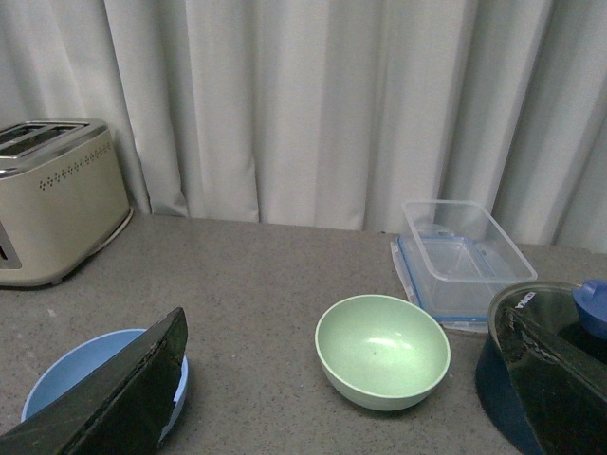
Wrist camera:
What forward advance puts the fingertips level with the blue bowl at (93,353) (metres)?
0.190 metres

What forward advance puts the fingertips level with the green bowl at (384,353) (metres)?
0.227 metres

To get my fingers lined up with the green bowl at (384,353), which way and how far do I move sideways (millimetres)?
83 millimetres right

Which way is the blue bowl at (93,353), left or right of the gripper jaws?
Left

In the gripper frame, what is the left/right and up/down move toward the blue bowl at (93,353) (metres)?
0.222 metres left, 0.226 metres down

